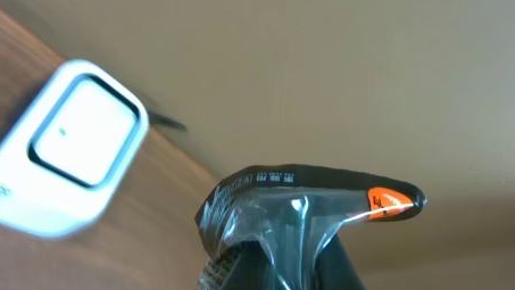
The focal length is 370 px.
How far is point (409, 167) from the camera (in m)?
0.570
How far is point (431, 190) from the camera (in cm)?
62.3
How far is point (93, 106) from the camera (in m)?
0.303
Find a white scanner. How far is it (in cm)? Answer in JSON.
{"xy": [41, 185], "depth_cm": 26.8}
